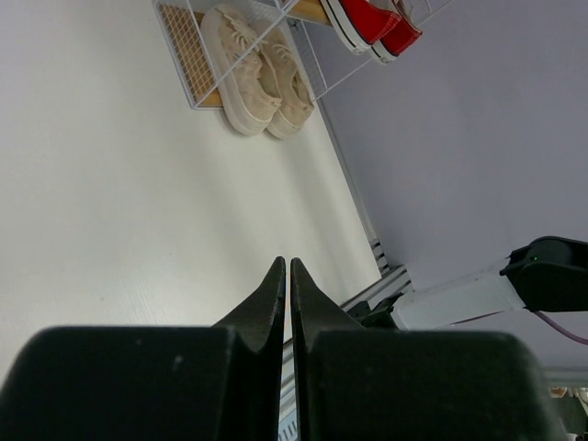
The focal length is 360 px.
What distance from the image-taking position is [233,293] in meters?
0.565

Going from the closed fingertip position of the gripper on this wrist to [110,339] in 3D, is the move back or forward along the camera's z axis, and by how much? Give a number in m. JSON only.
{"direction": "back", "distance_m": 0.114}

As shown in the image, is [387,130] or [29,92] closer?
[29,92]

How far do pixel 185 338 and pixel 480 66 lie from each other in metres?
0.858

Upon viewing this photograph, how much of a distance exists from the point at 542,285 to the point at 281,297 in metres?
0.444

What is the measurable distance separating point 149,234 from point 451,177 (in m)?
0.649

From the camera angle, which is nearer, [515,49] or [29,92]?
[29,92]

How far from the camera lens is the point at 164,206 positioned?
20.72 inches

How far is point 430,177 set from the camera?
84.1cm

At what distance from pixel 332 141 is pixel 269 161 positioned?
250mm

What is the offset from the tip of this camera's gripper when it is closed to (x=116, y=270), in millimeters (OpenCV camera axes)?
(-224, 43, 306)

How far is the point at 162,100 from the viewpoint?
0.575 metres

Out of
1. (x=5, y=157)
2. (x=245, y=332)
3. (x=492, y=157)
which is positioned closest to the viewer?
(x=245, y=332)

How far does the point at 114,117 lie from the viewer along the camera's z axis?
0.511 m

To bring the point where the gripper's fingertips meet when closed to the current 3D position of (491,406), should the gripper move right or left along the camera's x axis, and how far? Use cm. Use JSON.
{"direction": "right", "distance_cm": 2.0}

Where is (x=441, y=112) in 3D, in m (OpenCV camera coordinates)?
(0.324, -0.243, 0.792)

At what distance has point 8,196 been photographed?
0.400 meters

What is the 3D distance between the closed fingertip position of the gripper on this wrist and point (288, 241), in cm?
53.1

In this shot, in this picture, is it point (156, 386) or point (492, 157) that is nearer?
point (156, 386)

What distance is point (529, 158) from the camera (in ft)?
2.333

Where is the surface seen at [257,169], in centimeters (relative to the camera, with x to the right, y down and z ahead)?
(-7.0, -9.9, 67.7)

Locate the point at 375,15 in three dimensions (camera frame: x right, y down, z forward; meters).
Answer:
(0.107, -0.276, 0.476)

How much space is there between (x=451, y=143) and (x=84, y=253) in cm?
73.2

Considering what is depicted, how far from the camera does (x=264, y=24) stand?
658 millimetres

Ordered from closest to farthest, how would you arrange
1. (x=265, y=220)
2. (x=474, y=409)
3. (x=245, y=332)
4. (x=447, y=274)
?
1. (x=474, y=409)
2. (x=245, y=332)
3. (x=265, y=220)
4. (x=447, y=274)

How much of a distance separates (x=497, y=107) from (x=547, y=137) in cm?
10.8

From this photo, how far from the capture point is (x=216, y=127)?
63.7cm
